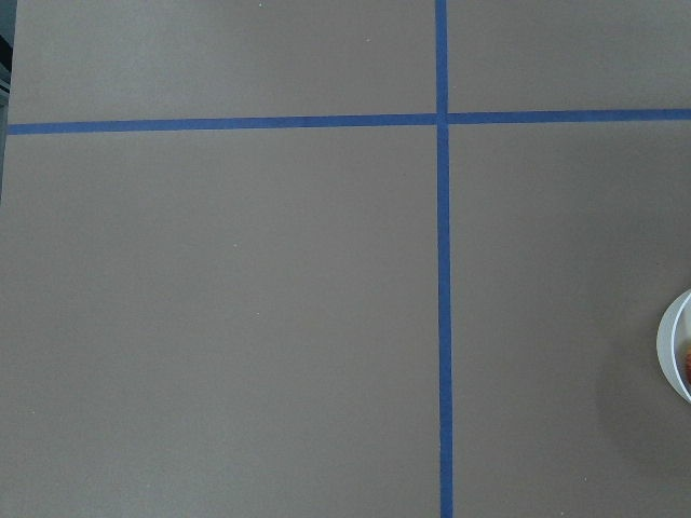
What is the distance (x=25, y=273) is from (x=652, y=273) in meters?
0.544

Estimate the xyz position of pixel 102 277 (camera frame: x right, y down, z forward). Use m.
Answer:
(-0.219, 0.015, 0.450)

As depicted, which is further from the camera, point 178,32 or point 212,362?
point 178,32

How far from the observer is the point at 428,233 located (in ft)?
1.399

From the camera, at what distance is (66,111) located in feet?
1.541

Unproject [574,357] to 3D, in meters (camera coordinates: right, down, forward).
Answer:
(0.186, 0.078, 0.405)

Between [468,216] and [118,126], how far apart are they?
0.328 m

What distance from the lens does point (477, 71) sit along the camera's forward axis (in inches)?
17.18

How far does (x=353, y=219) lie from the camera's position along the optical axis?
434 millimetres

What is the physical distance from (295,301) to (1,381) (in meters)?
0.277

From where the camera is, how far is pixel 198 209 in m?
0.448

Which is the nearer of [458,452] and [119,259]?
[458,452]

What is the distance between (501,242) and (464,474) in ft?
0.629

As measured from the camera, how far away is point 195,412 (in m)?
0.430

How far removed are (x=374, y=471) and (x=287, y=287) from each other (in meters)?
0.168

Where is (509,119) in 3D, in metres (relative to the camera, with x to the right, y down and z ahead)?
(0.140, -0.122, 0.430)

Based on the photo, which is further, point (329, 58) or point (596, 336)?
point (329, 58)

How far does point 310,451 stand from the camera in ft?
1.370

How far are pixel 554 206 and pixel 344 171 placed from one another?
17.9 cm

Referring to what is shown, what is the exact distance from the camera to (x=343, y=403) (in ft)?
1.375

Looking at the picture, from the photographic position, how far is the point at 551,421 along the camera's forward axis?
402mm
